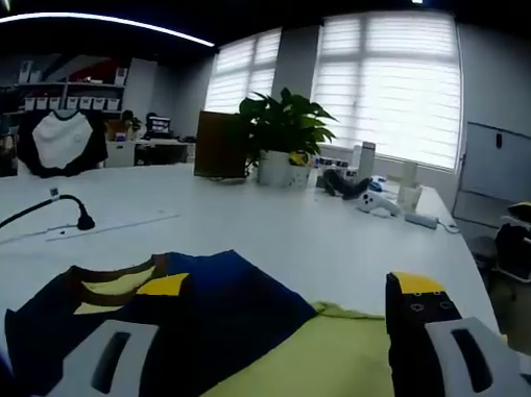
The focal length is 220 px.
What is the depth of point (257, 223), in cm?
43.7
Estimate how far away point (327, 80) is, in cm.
242.2
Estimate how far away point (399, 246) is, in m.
0.395
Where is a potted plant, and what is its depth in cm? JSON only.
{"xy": [286, 127], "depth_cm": 76.1}
